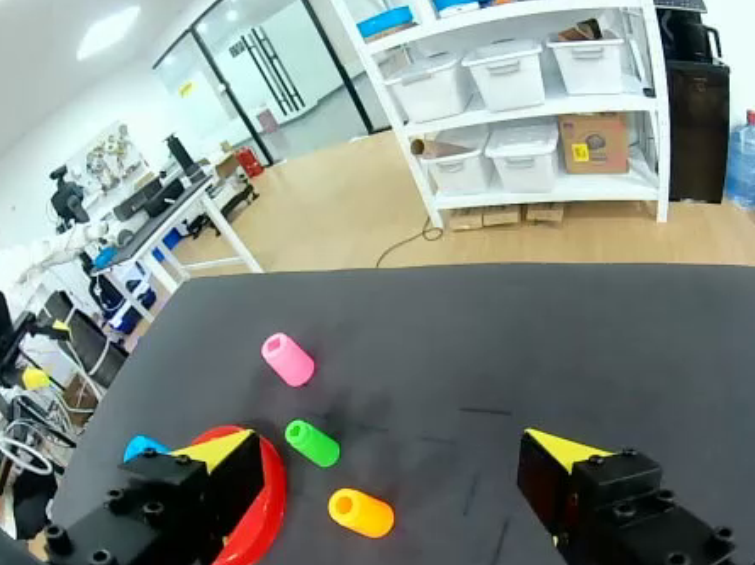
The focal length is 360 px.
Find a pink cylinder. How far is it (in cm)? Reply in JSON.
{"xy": [280, 352], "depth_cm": 36.6}
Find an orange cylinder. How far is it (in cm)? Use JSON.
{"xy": [360, 513], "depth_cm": 22.4}
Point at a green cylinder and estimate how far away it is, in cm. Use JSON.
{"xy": [307, 440], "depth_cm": 28.6}
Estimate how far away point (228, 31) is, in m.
2.560
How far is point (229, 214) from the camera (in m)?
3.351
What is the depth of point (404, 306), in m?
0.419
